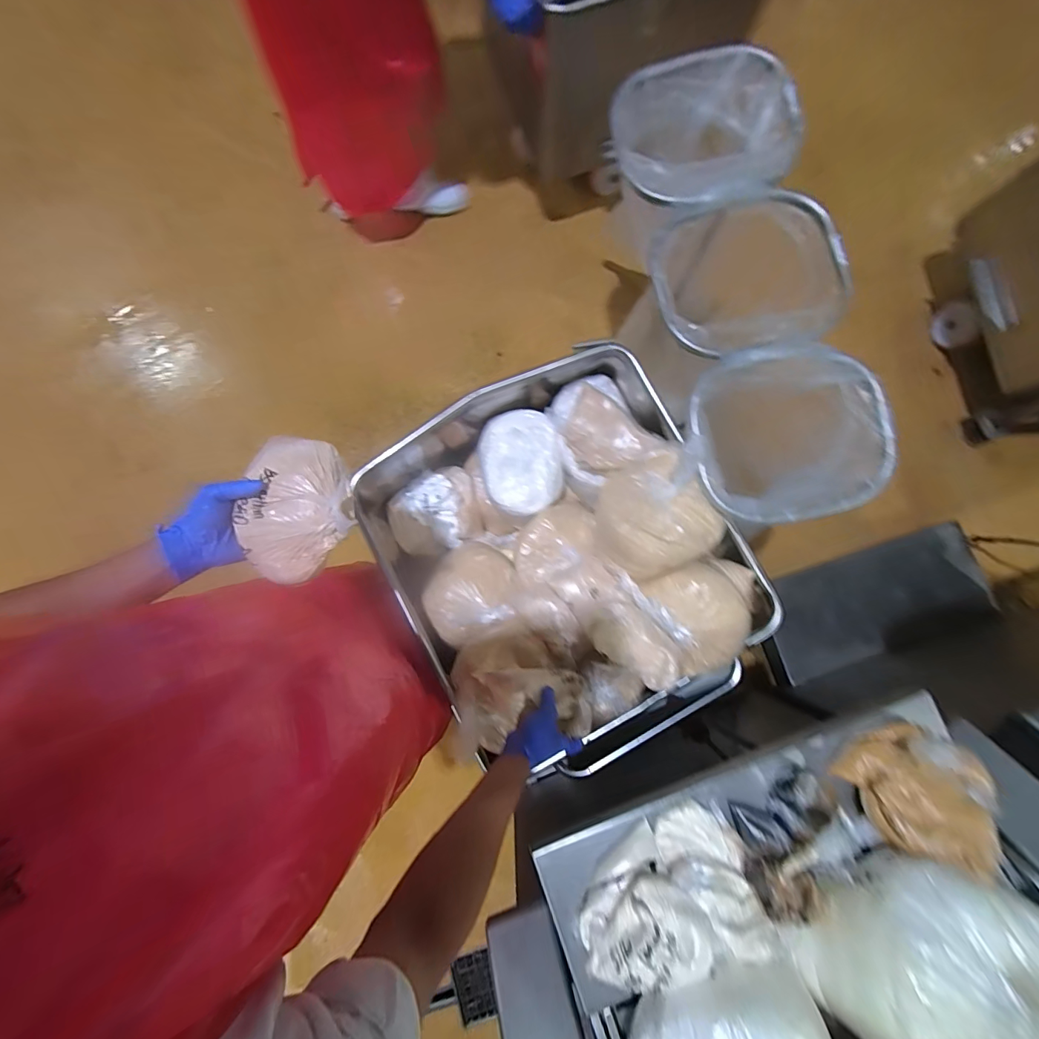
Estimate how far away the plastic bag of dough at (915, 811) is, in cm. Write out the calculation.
Opposite edges: (830, 767), (1001, 852)
Actual size ≈ 24.0 cm
Apparent size = √((1001 - 830)² + (852 - 767)²) = 191 px
Focal length ≈ 440 px
Depth = focal length × actual size / apparent size = 440 × 24.0 / 191 = 55.3 cm
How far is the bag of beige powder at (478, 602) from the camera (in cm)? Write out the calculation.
Opposite edges: (468, 542), (468, 645)
Actual size ≈ 22.7 cm
Apparent size = 645 - 542 = 103 px
Depth = focal length × actual size / apparent size = 440 × 22.7 / 103 = 97.0 cm
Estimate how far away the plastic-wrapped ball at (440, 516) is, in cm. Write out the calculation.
Opposite edges: (389, 525), (477, 502)
Actual size ≈ 22.7 cm
Apparent size = √((477 - 389)² + (525 - 502)²) = 91 px
Depth = focal length × actual size / apparent size = 440 × 22.7 / 91 = 109.8 cm
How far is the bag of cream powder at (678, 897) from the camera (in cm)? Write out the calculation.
Opposite edges: (580, 941), (751, 884)
Actual size ≈ 21.7 cm
Apparent size = √((751 - 580)² + (941 - 884)²) = 180 px
Depth = focal length × actual size / apparent size = 440 × 21.7 / 180 = 53.0 cm
